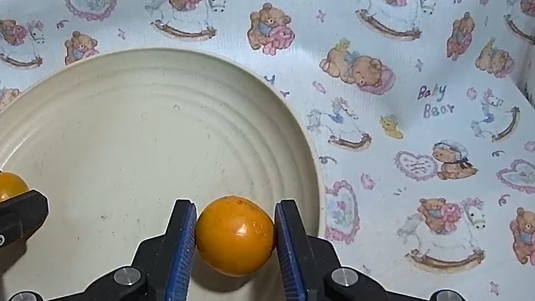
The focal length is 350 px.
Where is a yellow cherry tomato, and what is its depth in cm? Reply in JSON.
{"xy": [233, 233], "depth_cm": 10.5}
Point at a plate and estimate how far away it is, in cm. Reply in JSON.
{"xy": [119, 135], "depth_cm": 18.4}
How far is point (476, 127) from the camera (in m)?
0.20
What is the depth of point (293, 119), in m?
0.15
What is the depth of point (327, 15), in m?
0.20
